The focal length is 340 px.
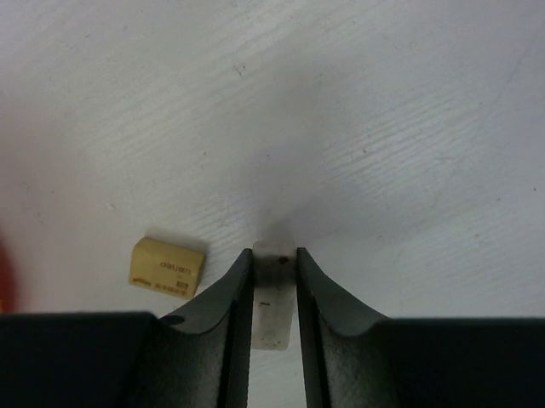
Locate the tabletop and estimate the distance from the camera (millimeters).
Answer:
[383, 127], 141 millimeters

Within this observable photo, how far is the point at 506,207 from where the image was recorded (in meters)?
0.151

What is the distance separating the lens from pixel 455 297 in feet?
0.554

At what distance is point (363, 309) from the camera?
8.1 cm

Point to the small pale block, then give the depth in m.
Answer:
(274, 307), 0.146 m

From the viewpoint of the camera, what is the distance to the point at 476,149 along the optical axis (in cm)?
14.2

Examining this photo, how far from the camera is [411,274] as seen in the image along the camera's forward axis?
16.5cm

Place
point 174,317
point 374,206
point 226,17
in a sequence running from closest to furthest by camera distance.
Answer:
point 174,317 → point 226,17 → point 374,206

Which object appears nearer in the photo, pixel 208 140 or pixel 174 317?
pixel 174 317

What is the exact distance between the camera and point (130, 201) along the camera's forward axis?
0.521ft

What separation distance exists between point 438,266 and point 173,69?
151mm

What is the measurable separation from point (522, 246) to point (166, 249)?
0.169 meters

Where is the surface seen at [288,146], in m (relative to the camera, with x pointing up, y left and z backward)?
(0.027, -0.004, -0.146)

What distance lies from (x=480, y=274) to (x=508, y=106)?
0.260 ft

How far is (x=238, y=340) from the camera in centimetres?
9.2

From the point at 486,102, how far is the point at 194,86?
0.120 metres

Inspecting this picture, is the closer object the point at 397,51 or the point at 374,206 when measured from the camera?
the point at 397,51

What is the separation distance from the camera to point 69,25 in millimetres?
133

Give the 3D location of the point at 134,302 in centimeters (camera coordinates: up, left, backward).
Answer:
(-5.0, 7.8, -18.0)
